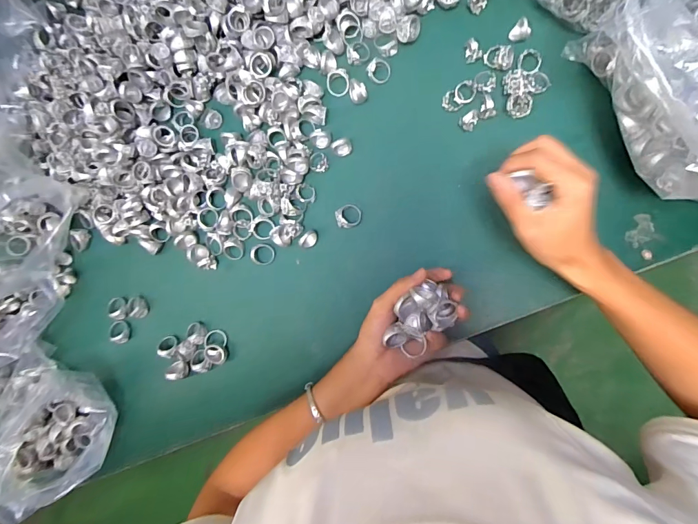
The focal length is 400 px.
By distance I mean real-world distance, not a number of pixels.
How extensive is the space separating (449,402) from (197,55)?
472 millimetres

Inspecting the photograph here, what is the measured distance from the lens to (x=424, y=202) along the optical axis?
448mm

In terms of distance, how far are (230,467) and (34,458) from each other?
311 mm

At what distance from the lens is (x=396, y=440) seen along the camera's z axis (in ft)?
0.89

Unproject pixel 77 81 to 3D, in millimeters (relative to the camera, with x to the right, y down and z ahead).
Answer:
(-321, -214, 468)

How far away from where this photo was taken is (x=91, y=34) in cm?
50.8

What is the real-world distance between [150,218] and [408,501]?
0.44 metres

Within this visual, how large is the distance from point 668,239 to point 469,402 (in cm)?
28.8

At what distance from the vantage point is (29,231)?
0.51 metres

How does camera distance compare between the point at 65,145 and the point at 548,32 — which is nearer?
the point at 548,32

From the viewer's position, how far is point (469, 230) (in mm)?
439

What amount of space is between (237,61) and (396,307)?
1.117ft

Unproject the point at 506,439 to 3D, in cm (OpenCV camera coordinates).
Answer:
(9.8, 11.1, 24.8)

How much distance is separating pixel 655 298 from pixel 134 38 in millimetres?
604

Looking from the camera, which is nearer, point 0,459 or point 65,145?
point 0,459

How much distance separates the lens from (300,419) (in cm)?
39.2

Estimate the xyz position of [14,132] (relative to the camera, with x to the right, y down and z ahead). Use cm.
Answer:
(-42.8, -16.6, 50.6)

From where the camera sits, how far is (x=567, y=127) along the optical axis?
0.42 meters

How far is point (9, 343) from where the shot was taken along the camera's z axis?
1.664 feet

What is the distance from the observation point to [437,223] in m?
0.44

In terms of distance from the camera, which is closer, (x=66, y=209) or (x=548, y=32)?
(x=548, y=32)
